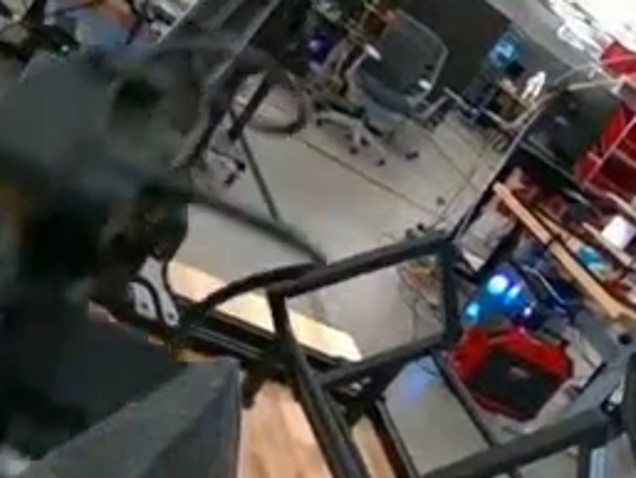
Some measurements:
Question: How far from the camera would you say the point at column 595, row 429 is? I need it in centimetres.
Answer: 62.0

Question: How far from the camera would you say the point at column 8, row 60 is? I need it in centimetres.
Answer: 316.3

Question: How far from the camera would you say the point at column 18, row 407 is? I need it in centimetres.
Answer: 31.3

Question: How far from the camera would you say the point at column 53, row 239 is? I need it in centimetres.
Answer: 33.6

Question: How far from the camera would you say the point at column 129, row 459 is? I need it in centimetres.
Answer: 7.4

Question: How far from the camera would you say the point at column 134, row 291 is? I need it in centimetres.
Answer: 86.9

Question: How far apart, point to point, are the point at column 134, row 291 and the point at column 129, row 459? I need it in centimetres.
Answer: 81.5

